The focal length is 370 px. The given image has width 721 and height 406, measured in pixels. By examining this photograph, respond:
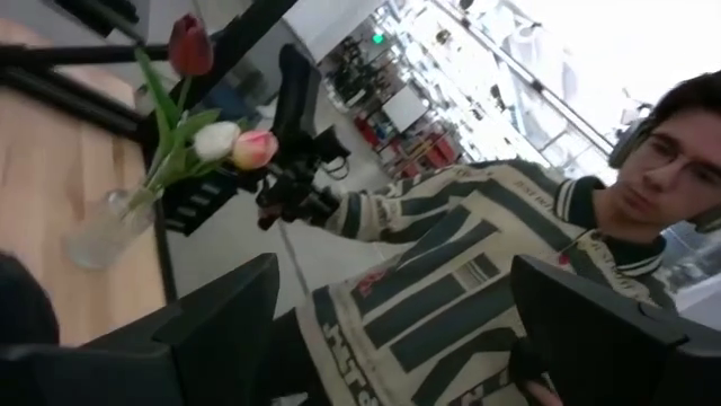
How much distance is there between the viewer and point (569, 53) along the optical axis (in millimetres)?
3805

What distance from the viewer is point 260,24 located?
59.0 centimetres

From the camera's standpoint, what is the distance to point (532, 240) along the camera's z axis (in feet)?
2.119

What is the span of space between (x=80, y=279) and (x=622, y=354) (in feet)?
1.756

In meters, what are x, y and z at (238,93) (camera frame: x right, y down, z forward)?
(-0.867, -0.781, 2.512)

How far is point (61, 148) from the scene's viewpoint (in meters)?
0.527

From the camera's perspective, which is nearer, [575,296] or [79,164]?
[575,296]

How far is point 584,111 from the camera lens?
3.711 meters

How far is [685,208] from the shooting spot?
0.527 metres

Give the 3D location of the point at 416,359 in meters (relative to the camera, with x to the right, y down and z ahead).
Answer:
(0.090, 0.263, 0.626)

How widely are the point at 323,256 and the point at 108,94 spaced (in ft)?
8.154

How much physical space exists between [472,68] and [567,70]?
1227mm

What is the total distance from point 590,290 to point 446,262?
24.72 inches

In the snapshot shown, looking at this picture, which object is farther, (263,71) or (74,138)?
(263,71)

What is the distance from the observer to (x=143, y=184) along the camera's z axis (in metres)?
0.426

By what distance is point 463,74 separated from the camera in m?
4.745

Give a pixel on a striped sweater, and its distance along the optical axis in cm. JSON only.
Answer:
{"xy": [452, 281], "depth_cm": 67.0}

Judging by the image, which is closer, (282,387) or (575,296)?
(575,296)
